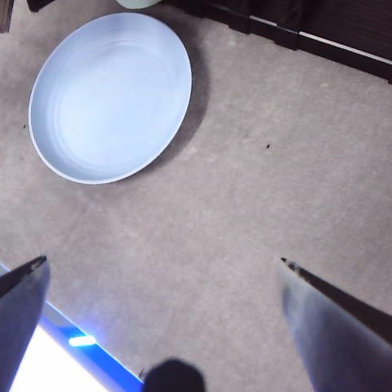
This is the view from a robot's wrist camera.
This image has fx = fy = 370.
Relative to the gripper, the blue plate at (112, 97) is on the left.
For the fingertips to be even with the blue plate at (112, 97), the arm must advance 32.4 cm.
